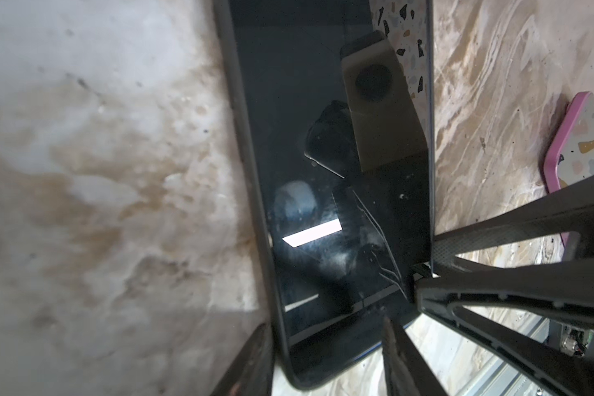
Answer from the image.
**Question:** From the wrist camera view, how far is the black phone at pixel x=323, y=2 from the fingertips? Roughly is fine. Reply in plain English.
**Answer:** Measured at the fingertips, my distance to the black phone is 4 inches.

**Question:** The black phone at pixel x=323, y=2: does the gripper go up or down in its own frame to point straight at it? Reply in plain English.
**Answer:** In gripper coordinates, the vertical direction toward the black phone at pixel x=323, y=2 is up.

